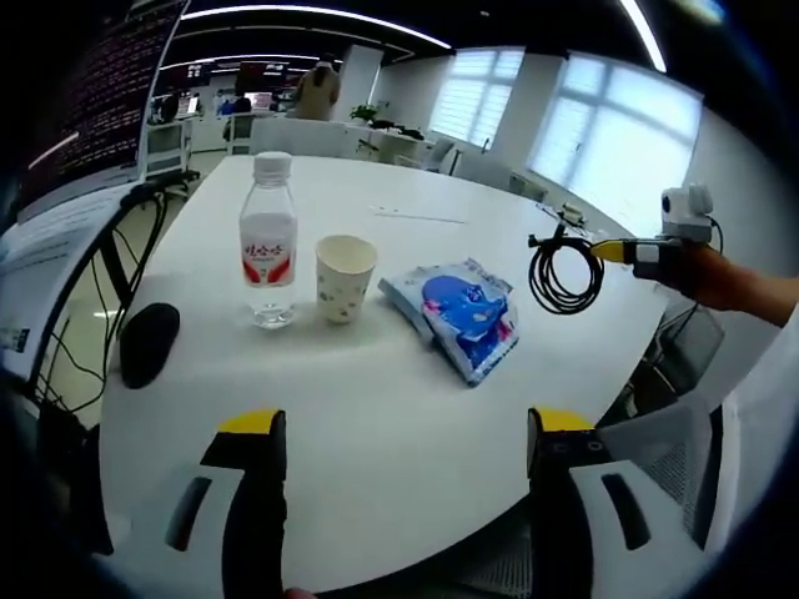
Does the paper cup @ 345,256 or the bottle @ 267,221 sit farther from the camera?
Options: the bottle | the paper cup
the paper cup
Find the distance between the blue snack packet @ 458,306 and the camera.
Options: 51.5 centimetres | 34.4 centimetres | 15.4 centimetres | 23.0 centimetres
34.4 centimetres
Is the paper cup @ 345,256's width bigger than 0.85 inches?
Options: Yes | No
Yes
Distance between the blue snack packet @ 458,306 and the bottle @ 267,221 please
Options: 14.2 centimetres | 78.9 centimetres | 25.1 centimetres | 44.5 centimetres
25.1 centimetres
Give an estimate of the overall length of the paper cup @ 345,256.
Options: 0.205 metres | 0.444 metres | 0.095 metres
0.095 metres
